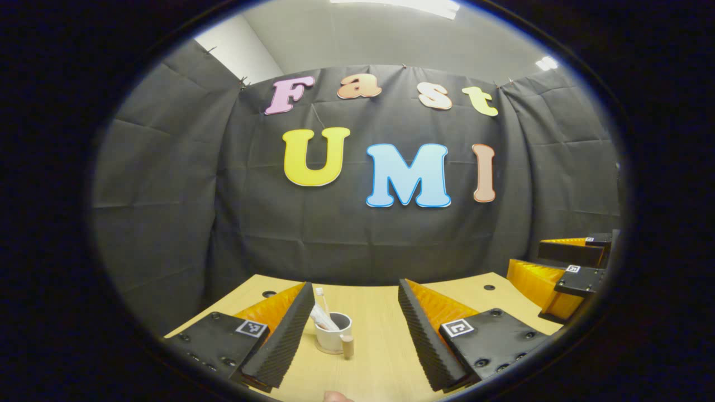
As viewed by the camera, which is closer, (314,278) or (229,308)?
(229,308)

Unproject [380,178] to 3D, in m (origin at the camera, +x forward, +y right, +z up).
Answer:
(0.794, 0.098, 0.142)

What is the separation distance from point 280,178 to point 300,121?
1.179 ft

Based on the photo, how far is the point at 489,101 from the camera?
2.150 ft

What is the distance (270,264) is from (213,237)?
44.8cm

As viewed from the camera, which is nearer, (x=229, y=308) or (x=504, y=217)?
(x=229, y=308)

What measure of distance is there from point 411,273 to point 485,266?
0.401 meters

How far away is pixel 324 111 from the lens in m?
0.782

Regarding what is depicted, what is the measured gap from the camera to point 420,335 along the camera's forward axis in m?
0.068

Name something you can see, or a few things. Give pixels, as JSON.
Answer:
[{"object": "coaster", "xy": [324, 350]}]

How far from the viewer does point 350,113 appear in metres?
0.778

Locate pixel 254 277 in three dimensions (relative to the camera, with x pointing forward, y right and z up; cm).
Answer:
(66.5, -48.1, -37.4)

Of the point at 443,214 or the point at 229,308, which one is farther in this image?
the point at 443,214

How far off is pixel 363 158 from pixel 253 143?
0.630 meters

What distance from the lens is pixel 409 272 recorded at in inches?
31.73

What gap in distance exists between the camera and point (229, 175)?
83.0cm

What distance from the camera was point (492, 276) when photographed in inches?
24.38

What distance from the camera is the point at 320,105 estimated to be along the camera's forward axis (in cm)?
78.3
